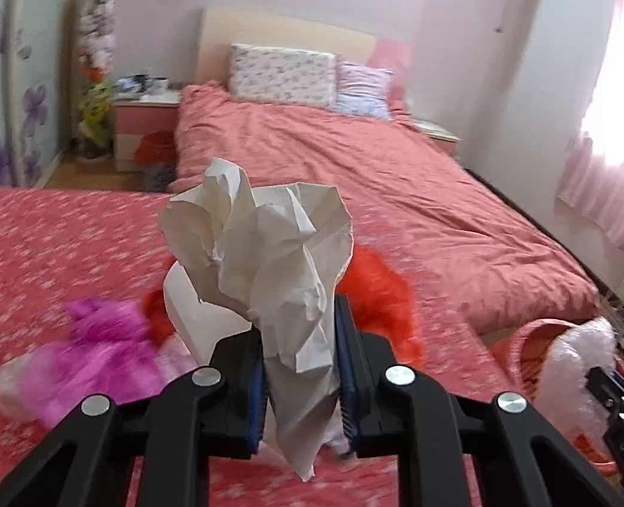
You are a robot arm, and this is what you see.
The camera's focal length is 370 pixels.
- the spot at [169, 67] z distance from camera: 2.05 metres
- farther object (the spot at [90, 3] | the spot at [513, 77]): the spot at [513, 77]
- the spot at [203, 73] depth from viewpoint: 2.04 metres
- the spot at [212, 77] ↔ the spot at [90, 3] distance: 0.96 metres
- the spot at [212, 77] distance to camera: 2.06 metres
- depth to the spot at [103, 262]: 0.37 metres
